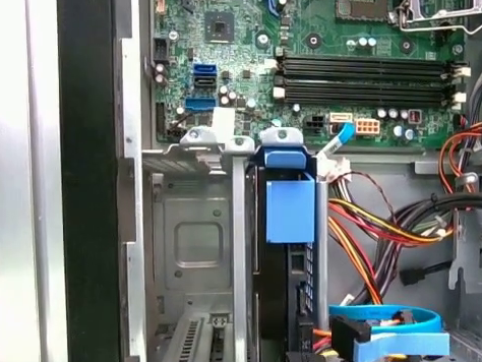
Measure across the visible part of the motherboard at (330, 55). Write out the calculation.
Physical size ≈ 24.0 cm
Edges: (153, 53), (463, 57)
Apparent size = √((463 - 153)² + (57 - 53)²) = 310 px
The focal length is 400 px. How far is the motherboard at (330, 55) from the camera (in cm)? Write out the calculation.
Distance from the camera = focal length · physical size / apparent size = 400 · 24.0 / 310 = 31.0 cm
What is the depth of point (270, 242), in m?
0.17
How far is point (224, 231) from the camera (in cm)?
31.8
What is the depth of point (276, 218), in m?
0.17
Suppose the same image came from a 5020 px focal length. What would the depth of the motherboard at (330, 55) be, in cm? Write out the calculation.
Distance from the camera = focal length · physical size / apparent size = 5020 · 24.0 / 310 = 388.6 cm
